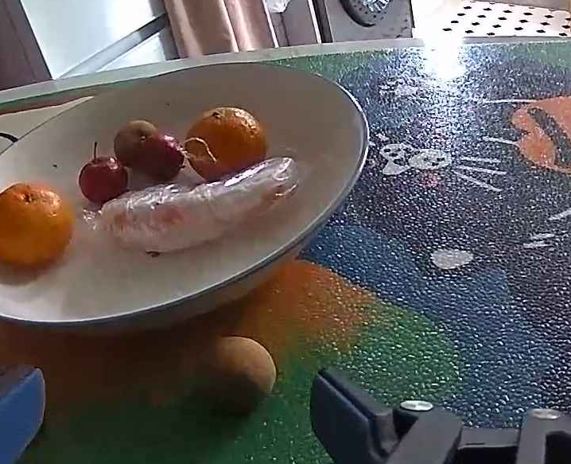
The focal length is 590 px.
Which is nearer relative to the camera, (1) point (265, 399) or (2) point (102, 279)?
(1) point (265, 399)

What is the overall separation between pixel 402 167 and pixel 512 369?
130mm

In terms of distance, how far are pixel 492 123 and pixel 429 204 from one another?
81mm

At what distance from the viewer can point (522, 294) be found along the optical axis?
0.210m

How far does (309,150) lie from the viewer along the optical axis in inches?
10.69

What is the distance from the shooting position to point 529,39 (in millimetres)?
391

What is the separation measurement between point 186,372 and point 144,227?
0.226ft

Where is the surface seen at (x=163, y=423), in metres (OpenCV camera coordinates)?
(-0.040, 0.066, 0.194)

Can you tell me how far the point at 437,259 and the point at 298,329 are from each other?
0.210 feet

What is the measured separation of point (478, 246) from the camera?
235 millimetres

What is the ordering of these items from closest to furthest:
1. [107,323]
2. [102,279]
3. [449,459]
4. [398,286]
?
[449,459] → [107,323] → [398,286] → [102,279]

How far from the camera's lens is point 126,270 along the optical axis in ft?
0.830

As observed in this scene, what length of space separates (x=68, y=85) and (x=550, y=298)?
43.3cm

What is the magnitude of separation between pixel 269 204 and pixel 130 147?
100mm

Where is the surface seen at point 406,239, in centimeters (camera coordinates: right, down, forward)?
(5.1, 0.3, 24.7)

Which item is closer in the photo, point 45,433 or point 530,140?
point 45,433

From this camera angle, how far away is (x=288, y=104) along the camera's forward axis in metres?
0.298

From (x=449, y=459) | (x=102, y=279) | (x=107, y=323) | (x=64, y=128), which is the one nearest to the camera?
(x=449, y=459)

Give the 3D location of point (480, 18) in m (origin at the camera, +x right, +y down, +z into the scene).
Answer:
(0.861, -0.889, 2.321)

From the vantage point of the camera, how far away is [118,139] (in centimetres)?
31.2

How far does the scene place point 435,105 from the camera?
13.09 inches

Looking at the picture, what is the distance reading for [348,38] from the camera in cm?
174.1

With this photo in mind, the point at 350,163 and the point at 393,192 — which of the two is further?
the point at 393,192
